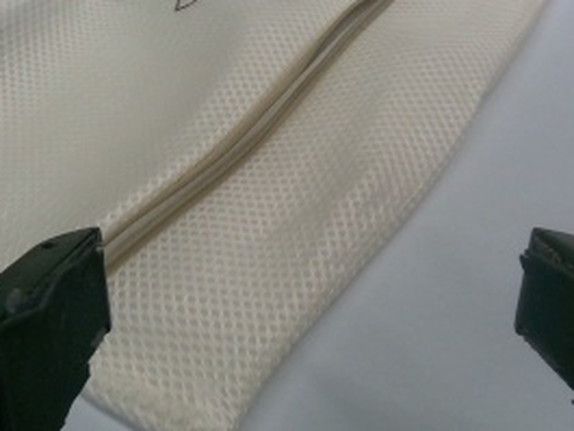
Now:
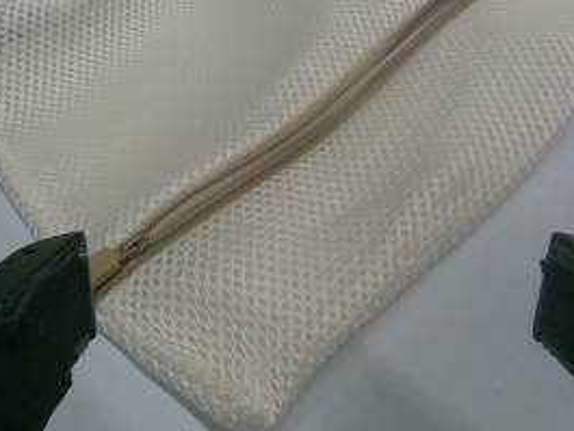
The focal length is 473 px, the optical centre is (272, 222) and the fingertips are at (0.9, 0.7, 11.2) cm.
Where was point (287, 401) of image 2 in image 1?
[238, 417]
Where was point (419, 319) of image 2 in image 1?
[354, 323]
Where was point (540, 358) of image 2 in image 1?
[480, 354]
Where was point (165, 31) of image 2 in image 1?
[83, 55]
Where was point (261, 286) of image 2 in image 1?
[203, 309]
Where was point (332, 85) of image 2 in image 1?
[255, 104]
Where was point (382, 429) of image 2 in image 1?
out of view
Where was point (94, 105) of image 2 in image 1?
[15, 137]
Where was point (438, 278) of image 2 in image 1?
[368, 282]
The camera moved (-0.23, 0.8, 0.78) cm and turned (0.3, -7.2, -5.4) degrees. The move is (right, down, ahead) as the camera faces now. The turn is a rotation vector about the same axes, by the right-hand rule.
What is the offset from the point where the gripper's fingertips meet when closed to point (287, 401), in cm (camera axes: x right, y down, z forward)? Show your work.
In image 1: (238, 417)
Lens distortion: small
Without the rotation = (238, 417) rotated by (-0.3, 7.2, 5.4) degrees = (279, 418)
Shift in y = 418 - 401 = 17 px
Pixels from centre = 418 - 222 = 196 px
Depth = (focal length · move down - pixels from centre · move ahead) / shift = (473 · 0.8 - 196 · 0.78) / 17 = (378.4 - 152.88) / 17 = 225.52 / 17 = 13.3 cm
Right of the camera = (x - centre x) · depth / focal length = (287 - 272) · 13.3 / 473 = 0.4 cm
Down from the camera = (y - centre y) · depth / focal length = (401 - 222) · 13.3 / 473 = 5.0 cm
From the fingertips = (right, down, depth) - fingertips = (0.4, 5.0, 13.3) - (0.9, 0.7, 11.2) = (-0.5, 4.3, 2.1) cm
Is that point where the fingertips would close? no
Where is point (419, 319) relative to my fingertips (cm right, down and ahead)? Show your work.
In image 1: (354, 323)
Lens distortion: small
Without the rotation = (354, 323) rotated by (-0.3, 7.2, 5.4) degrees = (407, 339)
Shift in y = 339 - 319 = 20 px
Pixels from centre = 339 - 222 = 117 px
Depth = (focal length · move down - pixels from centre · move ahead) / shift = (473 · 0.8 - 117 · 0.78) / 20 = (378.4 - 91.26) / 20 = 287.14 / 20 = 14.4 cm
Right of the camera = (x - centre x) · depth / focal length = (419 - 272) · 14.4 / 473 = 4.5 cm
Down from the camera = (y - centre y) · depth / focal length = (319 - 222) · 14.4 / 473 = 3.0 cm
From the fingertips = (right, down, depth) - fingertips = (4.5, 3.0, 14.4) - (0.9, 0.7, 11.2) = (3.6, 2.3, 3.2) cm
Is that point where the fingertips would close? no
